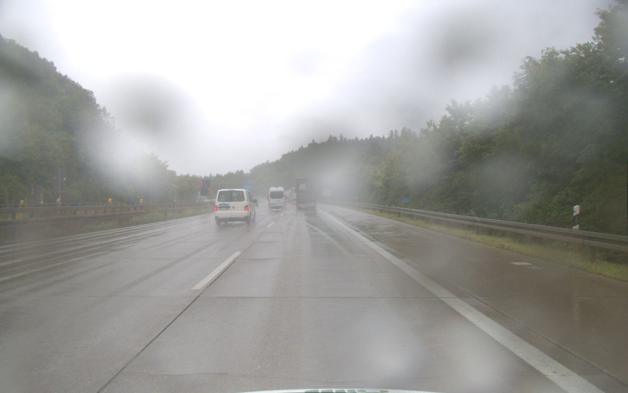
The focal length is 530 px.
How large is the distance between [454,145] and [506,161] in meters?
9.12

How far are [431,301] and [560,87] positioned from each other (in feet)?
57.1

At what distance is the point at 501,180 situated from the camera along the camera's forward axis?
30.5 m

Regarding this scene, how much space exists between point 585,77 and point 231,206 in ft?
56.2

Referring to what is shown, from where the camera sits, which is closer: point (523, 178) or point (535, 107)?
point (535, 107)

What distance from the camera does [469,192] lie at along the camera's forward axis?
35.0 metres

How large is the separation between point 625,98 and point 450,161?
20.8m

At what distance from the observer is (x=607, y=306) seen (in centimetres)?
749

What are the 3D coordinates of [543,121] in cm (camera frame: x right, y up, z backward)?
(957, 293, -2253)

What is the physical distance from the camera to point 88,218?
26784 millimetres

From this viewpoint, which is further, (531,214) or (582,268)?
(531,214)

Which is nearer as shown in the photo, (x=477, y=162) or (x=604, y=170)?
(x=604, y=170)

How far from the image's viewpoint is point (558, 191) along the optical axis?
23479 mm

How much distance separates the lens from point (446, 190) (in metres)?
39.8

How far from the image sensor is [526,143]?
79.8 ft

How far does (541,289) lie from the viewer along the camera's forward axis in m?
9.01

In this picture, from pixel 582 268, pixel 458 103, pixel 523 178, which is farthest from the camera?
pixel 458 103

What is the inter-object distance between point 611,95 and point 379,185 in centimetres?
5369

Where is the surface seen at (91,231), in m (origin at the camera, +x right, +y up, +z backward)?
(-10.99, -1.74, -25.51)

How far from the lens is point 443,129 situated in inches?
1593

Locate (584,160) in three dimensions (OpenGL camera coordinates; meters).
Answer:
(9.93, 1.17, -19.77)

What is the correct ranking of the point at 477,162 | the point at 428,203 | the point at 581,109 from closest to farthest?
the point at 581,109, the point at 477,162, the point at 428,203

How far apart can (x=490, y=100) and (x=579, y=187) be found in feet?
52.0
